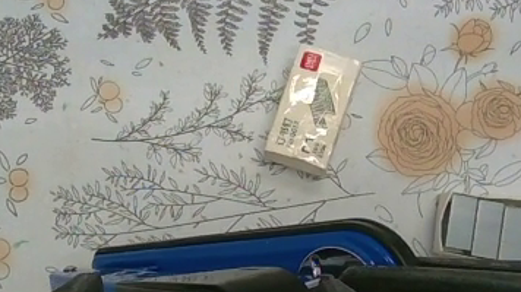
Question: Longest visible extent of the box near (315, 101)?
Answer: About 0.055 m.

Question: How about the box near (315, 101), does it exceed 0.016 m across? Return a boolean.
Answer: True

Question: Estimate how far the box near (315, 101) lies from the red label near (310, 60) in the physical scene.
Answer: About 0.020 m.

